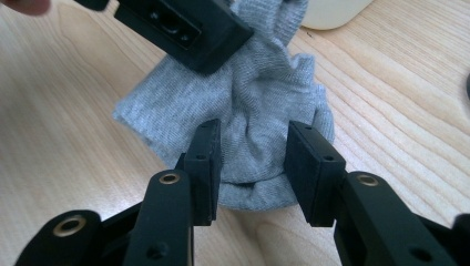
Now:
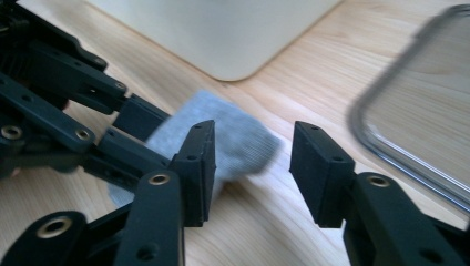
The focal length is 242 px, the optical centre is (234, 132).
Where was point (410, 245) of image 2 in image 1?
on the gripper
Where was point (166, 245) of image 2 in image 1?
on the gripper
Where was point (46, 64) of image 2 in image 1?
moved
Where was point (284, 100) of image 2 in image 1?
[384, 60]
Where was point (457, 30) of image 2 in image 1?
out of view
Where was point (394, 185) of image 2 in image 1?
on the gripper
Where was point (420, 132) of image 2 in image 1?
out of view
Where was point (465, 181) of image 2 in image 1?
out of view
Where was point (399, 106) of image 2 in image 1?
out of view
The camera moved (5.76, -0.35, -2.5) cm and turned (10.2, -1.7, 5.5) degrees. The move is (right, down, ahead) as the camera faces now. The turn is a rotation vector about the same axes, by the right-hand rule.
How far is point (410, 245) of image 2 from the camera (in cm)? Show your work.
Match in image 1: it moves with the camera, so can't triangulate
Depth ~ 4.9 cm
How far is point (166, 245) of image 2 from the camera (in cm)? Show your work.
Match in image 1: it moves with the camera, so can't triangulate
Depth ~ 4.8 cm
